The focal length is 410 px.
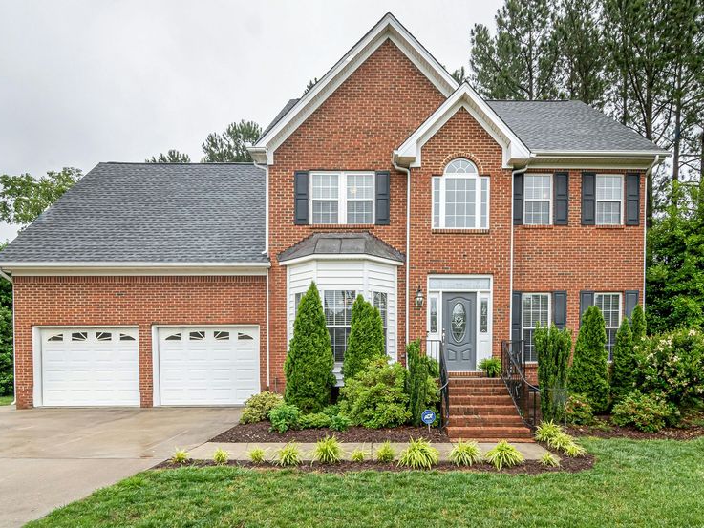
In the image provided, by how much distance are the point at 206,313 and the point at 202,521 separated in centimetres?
718

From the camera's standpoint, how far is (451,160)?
10.3m

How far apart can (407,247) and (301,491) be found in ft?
21.1

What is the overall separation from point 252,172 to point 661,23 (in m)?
16.9

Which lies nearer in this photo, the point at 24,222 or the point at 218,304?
the point at 218,304

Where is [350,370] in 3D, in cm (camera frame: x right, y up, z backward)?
(-4, -237, -917)

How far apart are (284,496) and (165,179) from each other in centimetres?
1212

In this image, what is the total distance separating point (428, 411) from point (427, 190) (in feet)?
17.3

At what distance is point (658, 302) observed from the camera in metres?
11.4

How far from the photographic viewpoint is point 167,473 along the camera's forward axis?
6.11m

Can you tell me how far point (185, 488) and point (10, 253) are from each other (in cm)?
932

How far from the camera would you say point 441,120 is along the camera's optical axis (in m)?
10.2

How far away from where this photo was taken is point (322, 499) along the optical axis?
5.28 m

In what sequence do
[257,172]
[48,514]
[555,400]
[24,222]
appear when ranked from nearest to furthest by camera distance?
1. [48,514]
2. [555,400]
3. [257,172]
4. [24,222]

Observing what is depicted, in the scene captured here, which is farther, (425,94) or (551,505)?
(425,94)

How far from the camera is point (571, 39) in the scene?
18.8 m

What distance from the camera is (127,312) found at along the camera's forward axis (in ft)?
37.3

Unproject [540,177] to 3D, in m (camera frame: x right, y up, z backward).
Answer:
(5.04, 2.33, -11.03)

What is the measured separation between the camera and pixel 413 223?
1043 cm

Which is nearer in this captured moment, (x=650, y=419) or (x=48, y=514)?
(x=48, y=514)

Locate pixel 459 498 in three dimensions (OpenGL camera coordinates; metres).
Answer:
(1.38, -3.00, -5.28)

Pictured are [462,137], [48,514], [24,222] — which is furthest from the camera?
[24,222]

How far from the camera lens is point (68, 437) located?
8511mm
